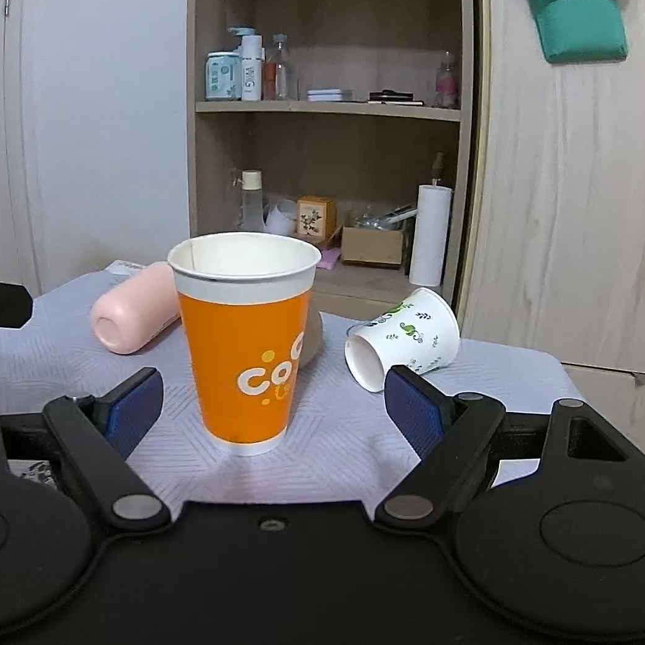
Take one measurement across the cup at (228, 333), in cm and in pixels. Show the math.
Actual size ≈ 14.0 cm
Endpoints: (210, 434), (248, 232)
Size in the image = sqrt((248 - 210)^2 + (434 - 232)^2) = 206 px
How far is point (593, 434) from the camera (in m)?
0.07
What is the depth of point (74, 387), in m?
0.36
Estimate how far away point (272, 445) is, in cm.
30.1
